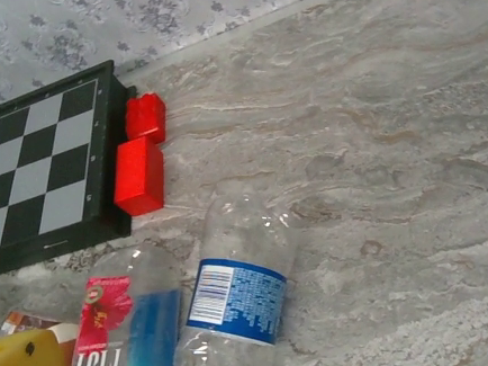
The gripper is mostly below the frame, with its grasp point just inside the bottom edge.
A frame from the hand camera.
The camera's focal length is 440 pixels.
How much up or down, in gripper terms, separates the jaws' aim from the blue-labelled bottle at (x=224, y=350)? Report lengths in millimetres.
Down 116 millimetres
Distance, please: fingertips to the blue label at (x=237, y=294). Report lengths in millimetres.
About 165 millimetres
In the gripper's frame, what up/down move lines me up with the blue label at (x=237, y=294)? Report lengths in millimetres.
Down 95 millimetres
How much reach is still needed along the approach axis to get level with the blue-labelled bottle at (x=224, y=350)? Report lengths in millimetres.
About 111 millimetres
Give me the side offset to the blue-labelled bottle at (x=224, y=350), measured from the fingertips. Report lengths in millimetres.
Left 27 millimetres
